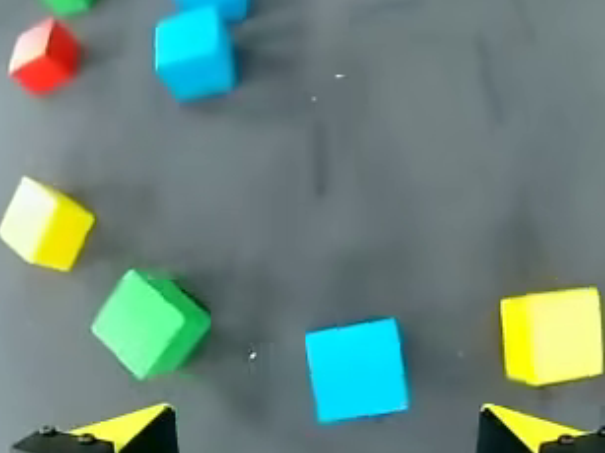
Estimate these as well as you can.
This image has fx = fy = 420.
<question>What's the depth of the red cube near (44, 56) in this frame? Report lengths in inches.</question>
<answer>It's about 6.3 inches away.</answer>
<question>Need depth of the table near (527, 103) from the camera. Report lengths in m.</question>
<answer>The depth is 0.174 metres.</answer>
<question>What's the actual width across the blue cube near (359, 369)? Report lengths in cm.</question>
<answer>Close to 3.1 centimetres.</answer>
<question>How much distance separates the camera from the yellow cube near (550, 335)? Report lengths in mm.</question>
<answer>It's about 130 millimetres away.</answer>
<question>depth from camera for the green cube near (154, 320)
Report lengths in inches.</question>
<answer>Roughly 5.3 inches.</answer>
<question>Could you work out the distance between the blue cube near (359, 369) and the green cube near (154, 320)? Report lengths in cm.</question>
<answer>I'd say 7.3 centimetres.</answer>
